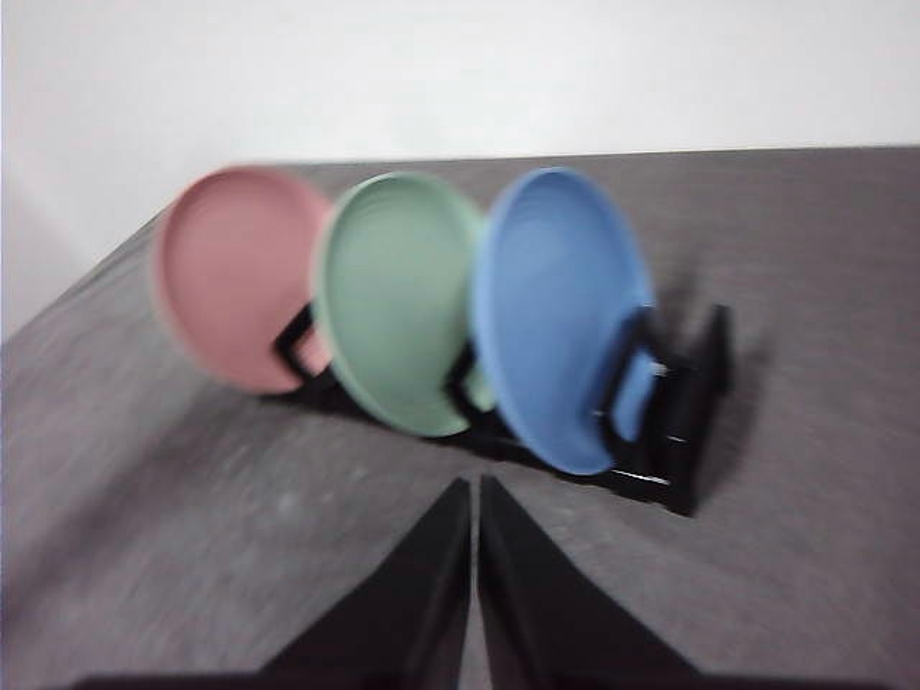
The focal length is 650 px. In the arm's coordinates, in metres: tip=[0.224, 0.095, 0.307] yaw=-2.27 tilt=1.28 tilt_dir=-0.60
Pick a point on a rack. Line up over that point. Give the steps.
Rack: at (676, 417)
Spot straight below the gripper: below the picture
Error right in the picture ≈ 0.064 m
Error up in the picture ≈ 0.195 m
Picture right, in the arm's axes = (cos(yaw), sin(yaw)) = (cos(-2.27), sin(-2.27)) = (-0.644, -0.765)
Picture up, in the arm's axes = (-sin(yaw), cos(yaw)) = (0.765, -0.644)
Move = error right * picture right + error up * picture up = 0.064 * (-0.644, -0.765) + 0.195 * (0.765, -0.644) = (0.108, -0.175) m
Goal = tip + move = (0.224, 0.095) + (0.108, -0.175) = (0.332, -0.080) m
Length of the move = sqrt(0.108^2 + (-0.175)^2) = 0.206 m
Lined up before moving (within 0.02 m)? 0.206 >= 0.02, so no
